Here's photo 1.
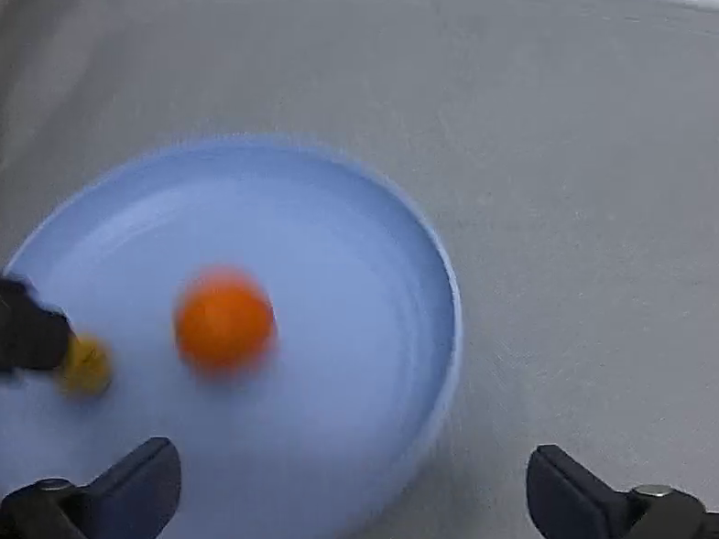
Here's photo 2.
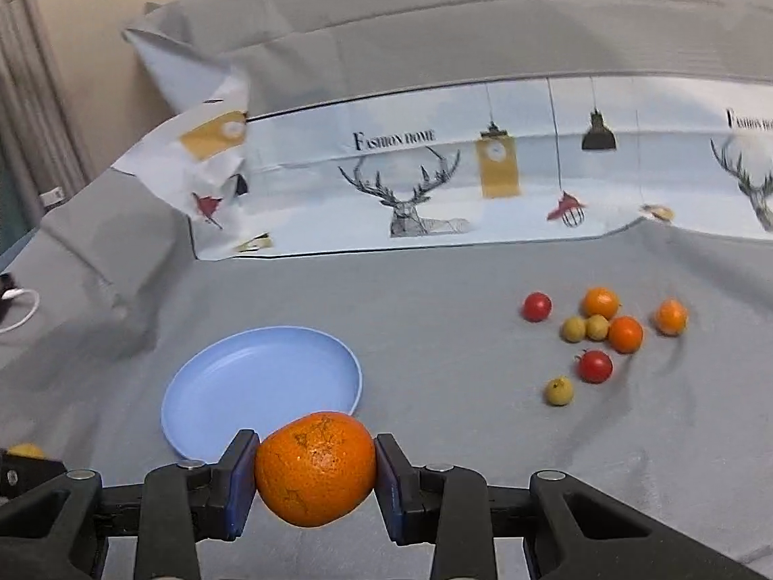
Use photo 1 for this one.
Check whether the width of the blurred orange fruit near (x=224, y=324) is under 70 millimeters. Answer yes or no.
yes
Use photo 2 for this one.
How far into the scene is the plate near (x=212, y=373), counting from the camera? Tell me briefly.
The plate near (x=212, y=373) sits 534 millimeters from the camera.
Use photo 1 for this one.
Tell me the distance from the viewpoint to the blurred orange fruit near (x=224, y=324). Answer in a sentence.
The picture puts the blurred orange fruit near (x=224, y=324) at a depth of 243 millimeters.
